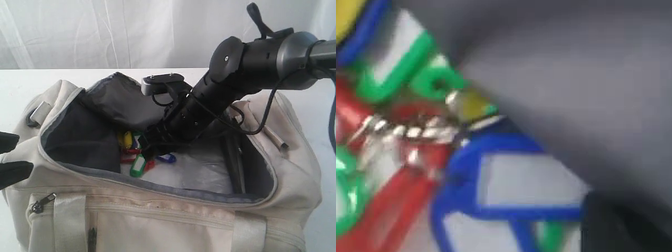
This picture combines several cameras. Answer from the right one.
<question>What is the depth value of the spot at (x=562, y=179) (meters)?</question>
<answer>The depth is 0.135 meters.</answer>
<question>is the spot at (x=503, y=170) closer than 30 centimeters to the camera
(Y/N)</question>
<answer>Y</answer>
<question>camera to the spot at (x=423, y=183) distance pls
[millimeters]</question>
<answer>The spot at (x=423, y=183) sits about 143 millimeters away.</answer>
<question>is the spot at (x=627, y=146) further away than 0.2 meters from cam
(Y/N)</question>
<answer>N</answer>
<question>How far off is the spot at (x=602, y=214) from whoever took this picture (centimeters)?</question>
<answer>Estimated at 10.9 centimeters.</answer>
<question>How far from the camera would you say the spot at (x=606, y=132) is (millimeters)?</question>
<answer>Close to 104 millimeters.</answer>
